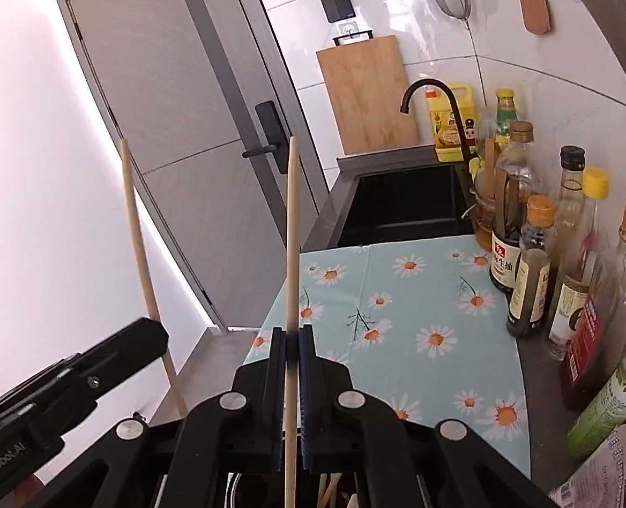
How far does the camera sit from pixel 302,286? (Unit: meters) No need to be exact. 0.65
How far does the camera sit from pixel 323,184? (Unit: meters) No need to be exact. 1.22
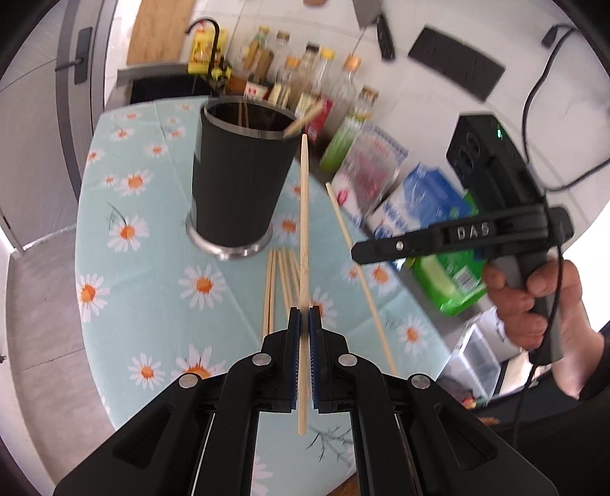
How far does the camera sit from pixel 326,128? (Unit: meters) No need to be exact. 0.47
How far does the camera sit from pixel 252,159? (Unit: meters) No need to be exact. 0.19
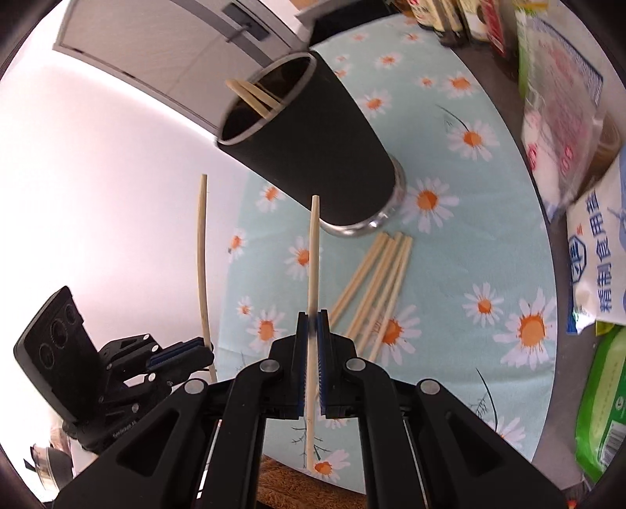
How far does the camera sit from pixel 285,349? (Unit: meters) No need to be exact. 0.09
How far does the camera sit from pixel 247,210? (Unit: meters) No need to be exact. 0.39
